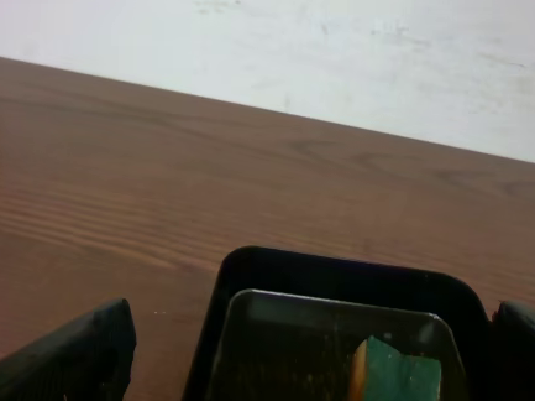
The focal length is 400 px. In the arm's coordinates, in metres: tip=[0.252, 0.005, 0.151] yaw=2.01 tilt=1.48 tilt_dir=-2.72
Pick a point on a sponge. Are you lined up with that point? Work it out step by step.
Sponge: pixel (393, 376)
Going straight down, the gripper lands: below the image
Offset right in the image ≈ 0.073 m
Offset up in the image ≈ 0.075 m
Image right, in the arm's axes = (cos(yaw), sin(yaw)) = (cos(2.01), sin(2.01)) = (-0.425, 0.905)
Image up, in the arm's axes = (-sin(yaw), cos(yaw)) = (-0.905, -0.425)
Move = offset right × image right + offset up × image up = 0.073 × (-0.425, 0.905) + 0.075 × (-0.905, -0.425) = (-0.099, 0.034) m
Target = tip + move = (0.252, 0.005) + (-0.099, 0.034) = (0.153, 0.039) m
Distance to move = √((-0.099)² + 0.034²) = 0.105 m
Lined up (within 0.02 m)? 0.105 ≥ 0.02, so no
